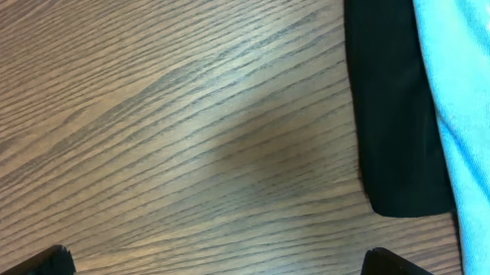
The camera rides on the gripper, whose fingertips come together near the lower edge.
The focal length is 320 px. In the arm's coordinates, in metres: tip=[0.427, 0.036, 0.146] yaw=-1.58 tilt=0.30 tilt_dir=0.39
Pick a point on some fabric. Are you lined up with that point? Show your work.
Fabric: at (475, 8)
Spot straight below the gripper: (241, 161)
Offset right in the image ≈ 0.145 m
Offset up in the image ≈ 0.106 m
Image right, in the arm's axes = (cos(yaw), sin(yaw)) = (cos(-1.58), sin(-1.58)) = (-0.009, -1.000)
Image up, in the arm's axes = (-sin(yaw), cos(yaw)) = (1.000, -0.009)
Move = offset right · image right + offset up · image up = 0.145 · (-0.009, -1.000) + 0.106 · (1.000, -0.009) = (0.105, -0.146) m
New position = tip + move = (0.427, 0.036) + (0.105, -0.146) = (0.532, -0.110) m
Distance to move = √(0.105² + (-0.146)²) = 0.180 m
Lined up (within 0.02 m)? 0.180 ≥ 0.02, so no
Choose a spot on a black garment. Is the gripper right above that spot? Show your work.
Black garment: at (403, 164)
Spot straight below the gripper: (241, 161)
Offset right in the image ≈ 0.112 m
Offset up in the image ≈ 0.005 m
Image right, in the arm's axes = (cos(yaw), sin(yaw)) = (cos(-1.58), sin(-1.58)) = (-0.009, -1.000)
Image up, in the arm's axes = (-sin(yaw), cos(yaw)) = (1.000, -0.009)
Move = offset right · image right + offset up · image up = 0.112 · (-0.009, -1.000) + 0.005 · (1.000, -0.009) = (0.004, -0.112) m
New position = tip + move = (0.427, 0.036) + (0.004, -0.112) = (0.431, -0.076) m
Distance to move = √(0.004² + (-0.112)²) = 0.112 m
Lined up (within 0.02 m)? 0.112 ≥ 0.02, so no
